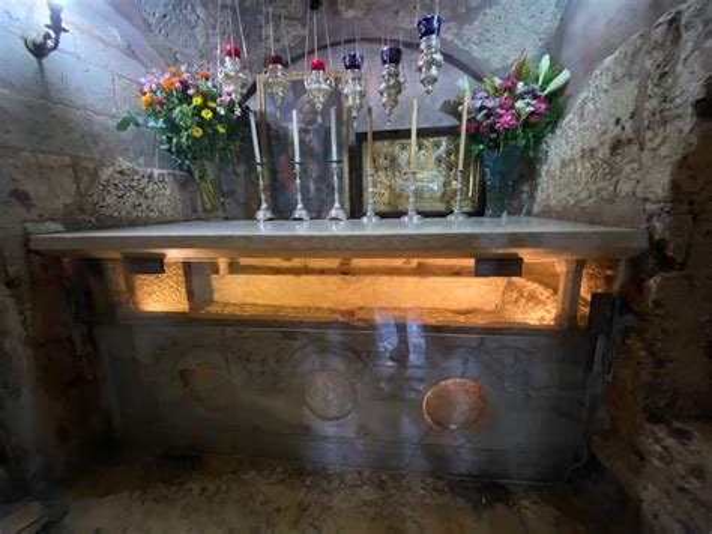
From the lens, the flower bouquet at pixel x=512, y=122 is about 1.31 m away.
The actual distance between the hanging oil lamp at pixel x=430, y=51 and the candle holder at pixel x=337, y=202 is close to 0.60 m.
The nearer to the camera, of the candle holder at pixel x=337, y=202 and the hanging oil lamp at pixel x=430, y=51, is the hanging oil lamp.
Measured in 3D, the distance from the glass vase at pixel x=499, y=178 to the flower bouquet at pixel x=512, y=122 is 0.21 m.
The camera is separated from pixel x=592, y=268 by 1.14 m.
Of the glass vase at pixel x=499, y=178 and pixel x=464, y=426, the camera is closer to pixel x=464, y=426.
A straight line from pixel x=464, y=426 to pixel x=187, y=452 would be 1.07 m long.
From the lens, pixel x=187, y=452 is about 1.35 m away.
